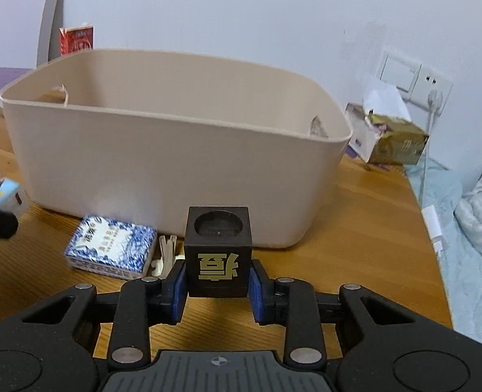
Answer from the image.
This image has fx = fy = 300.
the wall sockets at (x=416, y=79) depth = 53.0 cm
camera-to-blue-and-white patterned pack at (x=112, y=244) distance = 21.6 cm
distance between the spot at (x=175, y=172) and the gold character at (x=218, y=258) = 9.4 cm
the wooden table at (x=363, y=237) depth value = 31.4 cm
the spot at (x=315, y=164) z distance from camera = 20.4 cm
